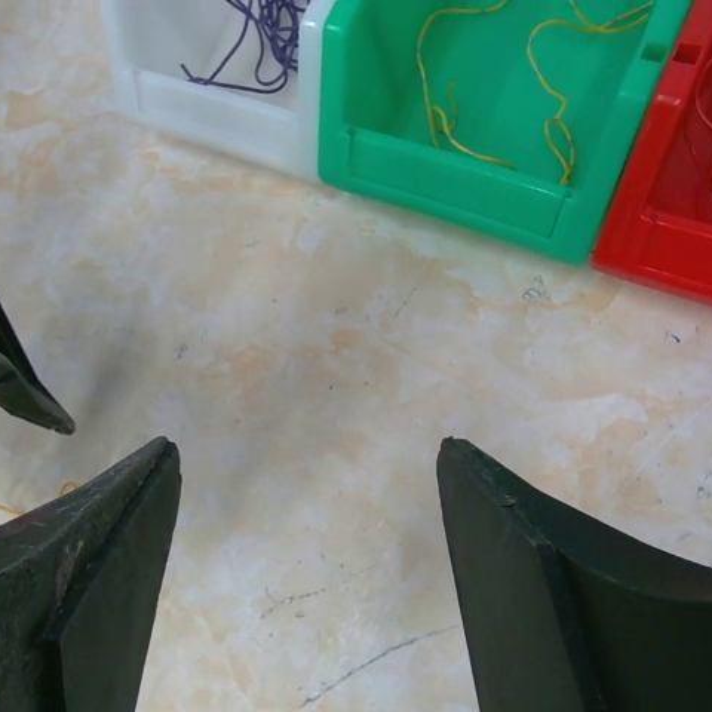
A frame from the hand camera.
Hey, is the white bin at [168, 33] more than 0.2 m away from the gripper's fingertips if you measure in a straight line? Yes.
Is the teal plastic tub at [381, 162] horizontally offset to the right of the gripper? Yes.
For moving the white bin at [168, 33] to the teal plastic tub at [381, 162], state the direction in the image: up or down. Down.
